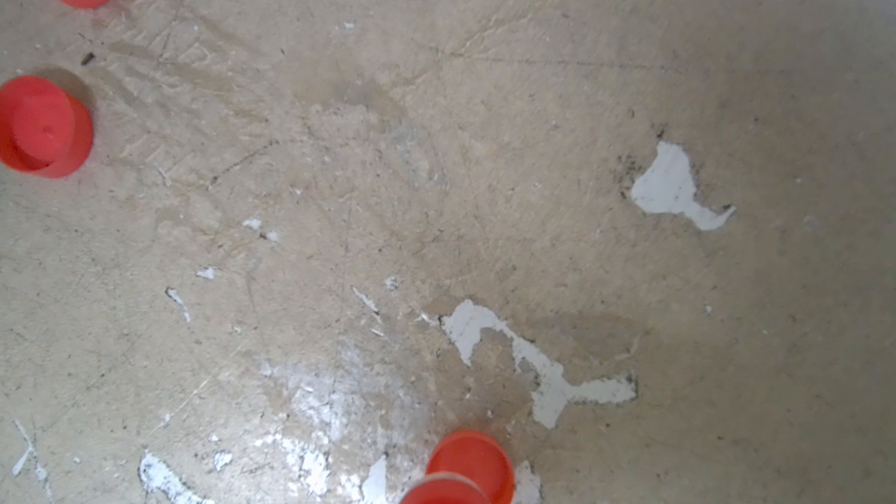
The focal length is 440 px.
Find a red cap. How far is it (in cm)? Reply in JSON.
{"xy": [39, 128], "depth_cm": 13.3}
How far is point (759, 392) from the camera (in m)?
0.135
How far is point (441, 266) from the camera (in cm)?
13.5
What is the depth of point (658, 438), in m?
0.136
